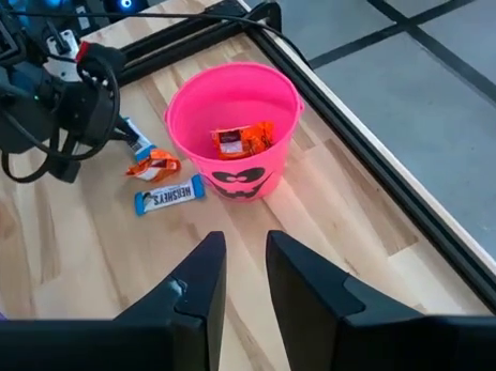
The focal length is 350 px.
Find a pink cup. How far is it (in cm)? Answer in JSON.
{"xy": [238, 94], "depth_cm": 44.7}
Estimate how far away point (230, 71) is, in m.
0.420
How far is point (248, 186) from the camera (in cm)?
40.6
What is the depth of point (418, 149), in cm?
138.5
